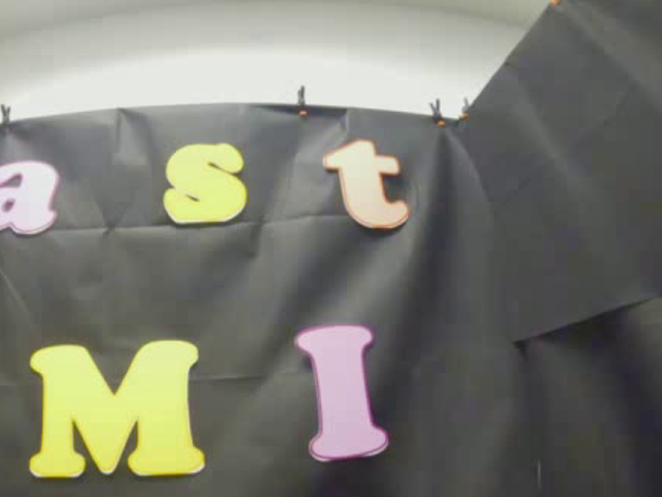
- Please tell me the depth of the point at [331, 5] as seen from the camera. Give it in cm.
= 215
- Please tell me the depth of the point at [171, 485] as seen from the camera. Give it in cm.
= 77
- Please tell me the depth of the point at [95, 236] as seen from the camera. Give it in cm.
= 103
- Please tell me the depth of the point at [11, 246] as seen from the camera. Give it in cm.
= 96
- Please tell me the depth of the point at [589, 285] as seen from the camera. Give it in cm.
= 85
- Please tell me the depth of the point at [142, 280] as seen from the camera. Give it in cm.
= 99
